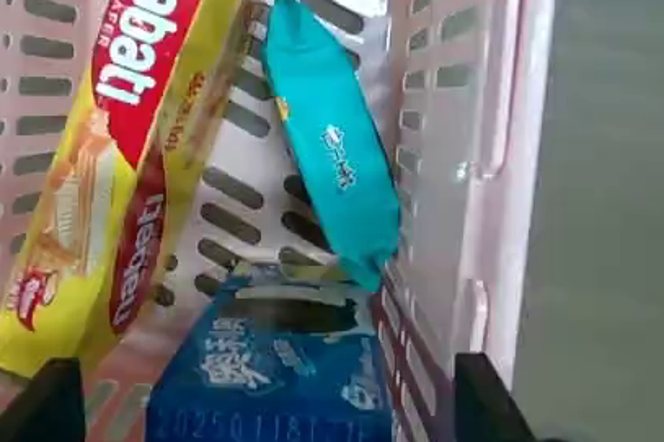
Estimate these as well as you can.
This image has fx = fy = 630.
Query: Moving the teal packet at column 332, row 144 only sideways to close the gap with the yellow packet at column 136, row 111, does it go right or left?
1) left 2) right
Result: 1
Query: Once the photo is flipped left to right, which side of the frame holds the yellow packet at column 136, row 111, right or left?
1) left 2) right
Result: 2
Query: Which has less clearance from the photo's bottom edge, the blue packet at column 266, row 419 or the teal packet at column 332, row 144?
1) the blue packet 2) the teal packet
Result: 1
